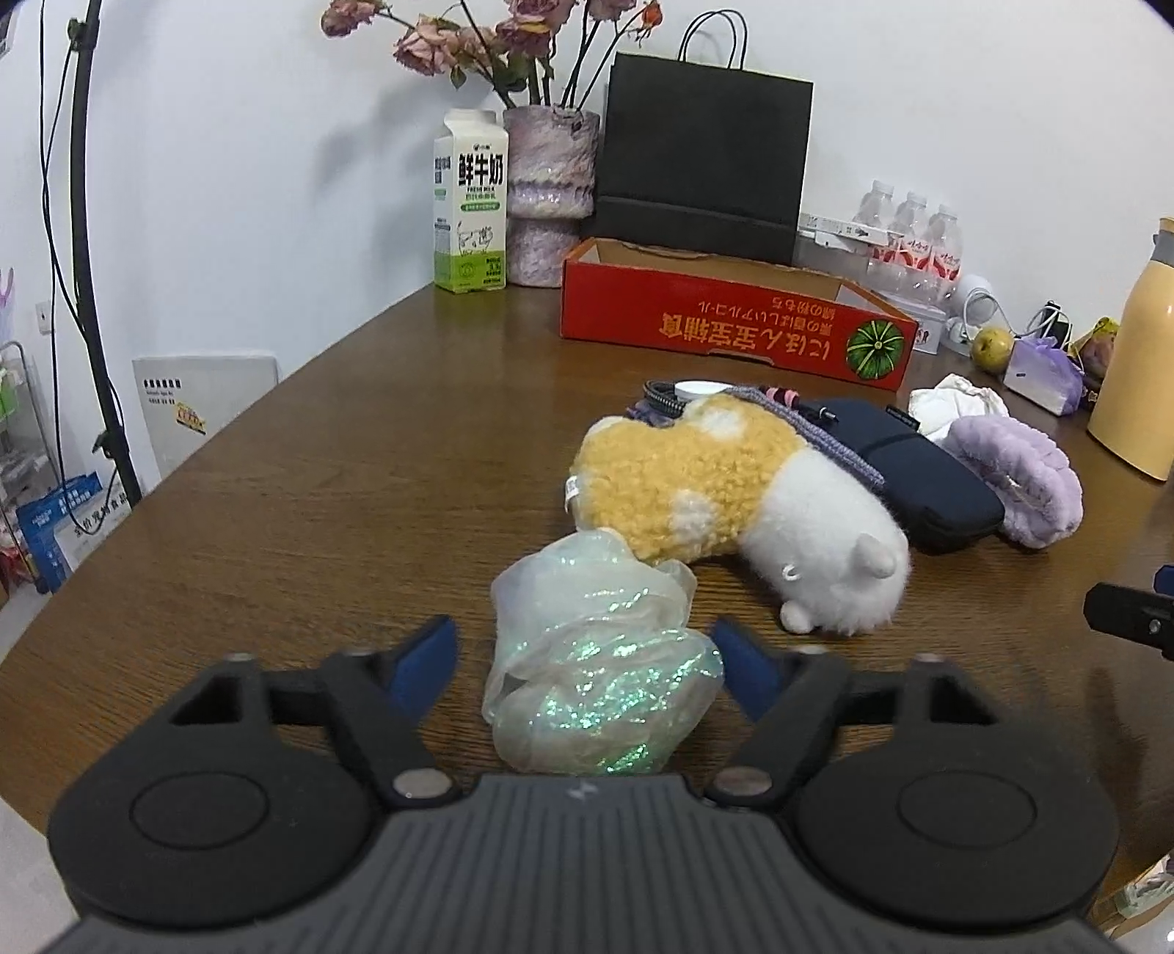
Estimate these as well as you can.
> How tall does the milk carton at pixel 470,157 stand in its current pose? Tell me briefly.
It's 21.8 cm tall.
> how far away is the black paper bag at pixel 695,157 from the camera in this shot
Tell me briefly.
Somewhere near 57.3 cm.
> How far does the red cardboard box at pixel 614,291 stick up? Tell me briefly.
Its top is 7.2 cm up.
